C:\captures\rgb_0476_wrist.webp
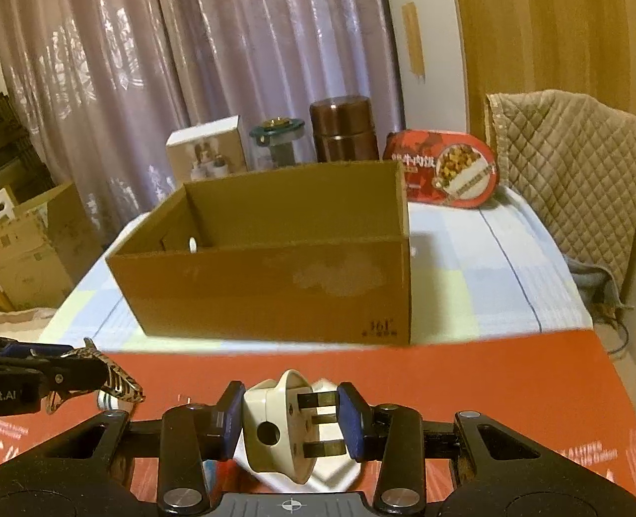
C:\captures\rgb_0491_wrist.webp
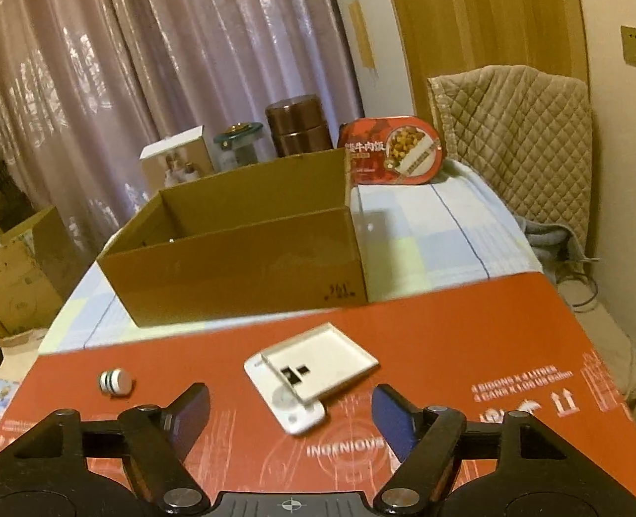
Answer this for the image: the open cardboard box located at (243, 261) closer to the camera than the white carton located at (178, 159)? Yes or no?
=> Yes.
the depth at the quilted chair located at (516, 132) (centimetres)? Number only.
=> 69.9
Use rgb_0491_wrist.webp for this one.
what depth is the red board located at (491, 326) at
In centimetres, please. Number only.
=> 36.5
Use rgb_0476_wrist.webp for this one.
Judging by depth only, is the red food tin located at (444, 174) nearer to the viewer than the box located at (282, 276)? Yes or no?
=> No.
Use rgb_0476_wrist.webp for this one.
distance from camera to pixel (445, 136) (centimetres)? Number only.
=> 58.6
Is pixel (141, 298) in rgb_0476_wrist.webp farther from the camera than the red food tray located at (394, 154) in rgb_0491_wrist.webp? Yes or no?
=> No.
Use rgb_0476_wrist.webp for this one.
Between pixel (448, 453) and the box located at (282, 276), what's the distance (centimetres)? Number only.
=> 28.0
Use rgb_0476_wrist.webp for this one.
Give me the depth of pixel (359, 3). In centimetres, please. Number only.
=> 121.0
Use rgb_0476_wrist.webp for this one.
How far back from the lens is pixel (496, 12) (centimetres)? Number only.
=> 53.6
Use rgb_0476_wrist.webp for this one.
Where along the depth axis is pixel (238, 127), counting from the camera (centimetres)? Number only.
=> 60.4
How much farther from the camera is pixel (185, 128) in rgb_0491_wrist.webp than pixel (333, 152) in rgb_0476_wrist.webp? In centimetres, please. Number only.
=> 86.1
